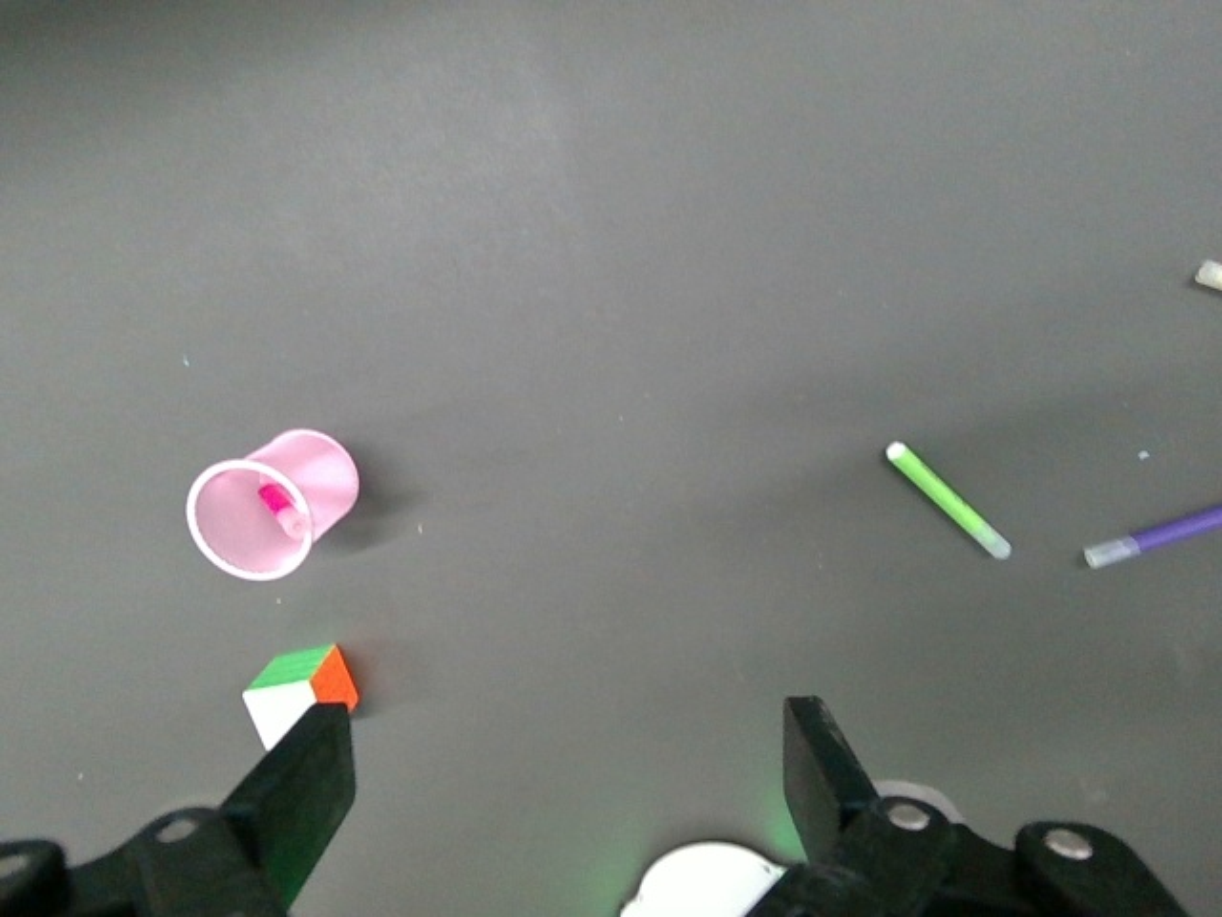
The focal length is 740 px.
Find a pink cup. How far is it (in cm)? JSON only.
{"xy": [260, 507], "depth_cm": 58.4}
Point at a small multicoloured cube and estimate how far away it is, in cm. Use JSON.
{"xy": [298, 679], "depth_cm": 60.9}
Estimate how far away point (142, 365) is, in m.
0.587
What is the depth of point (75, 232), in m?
0.558
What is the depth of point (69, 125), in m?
0.536
